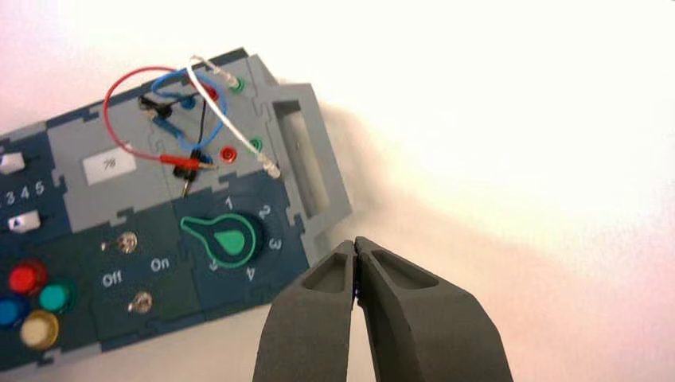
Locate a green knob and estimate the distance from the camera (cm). (x=232, y=241), 26.6 centimetres
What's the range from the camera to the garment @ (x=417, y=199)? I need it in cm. Not found.
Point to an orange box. No orange box visible.
